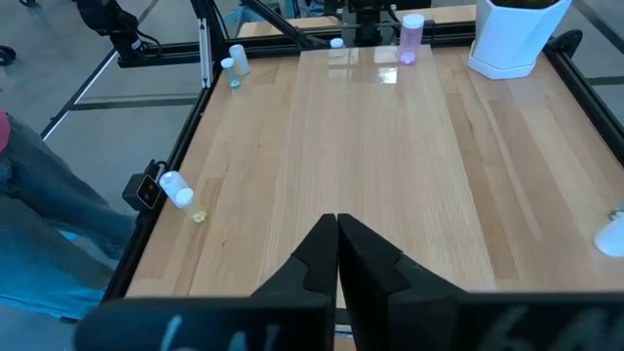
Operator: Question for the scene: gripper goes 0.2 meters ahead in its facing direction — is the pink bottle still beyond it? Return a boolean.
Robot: True
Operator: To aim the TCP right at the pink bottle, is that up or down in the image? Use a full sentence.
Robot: Judging by the wrist camera, the tool tip reaches alignment with the pink bottle by moving up.
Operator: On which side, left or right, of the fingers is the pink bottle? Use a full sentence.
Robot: To reach the pink bottle, the hand has to go right.
